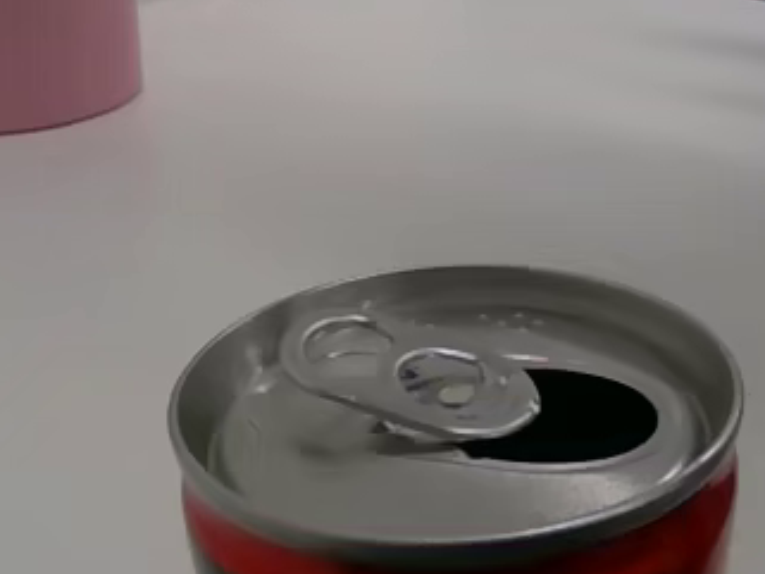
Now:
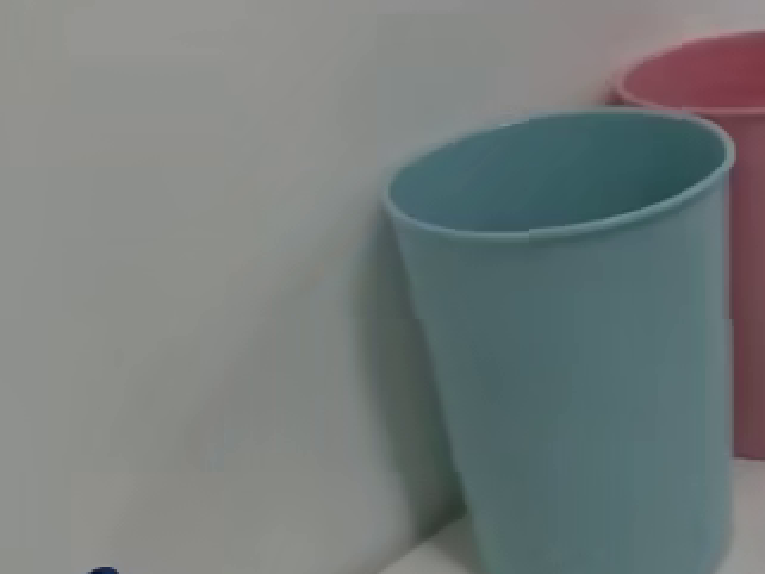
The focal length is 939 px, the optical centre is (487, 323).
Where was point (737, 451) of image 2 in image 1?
out of view
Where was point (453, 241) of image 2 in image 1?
out of view
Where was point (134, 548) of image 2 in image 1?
out of view
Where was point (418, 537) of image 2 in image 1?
out of view
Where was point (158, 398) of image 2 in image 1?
out of view
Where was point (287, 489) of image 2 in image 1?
out of view
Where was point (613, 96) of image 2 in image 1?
out of view
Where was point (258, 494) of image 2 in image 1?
out of view
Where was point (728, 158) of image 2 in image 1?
out of view
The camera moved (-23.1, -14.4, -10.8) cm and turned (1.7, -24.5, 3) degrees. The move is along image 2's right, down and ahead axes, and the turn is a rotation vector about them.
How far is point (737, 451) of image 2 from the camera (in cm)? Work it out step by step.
In image 1: out of view, so can't triangulate
Estimated depth ≈ 57.9 cm
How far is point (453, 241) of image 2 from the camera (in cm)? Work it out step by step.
In image 1: out of view, so can't triangulate
Estimated depth ≈ 39.2 cm
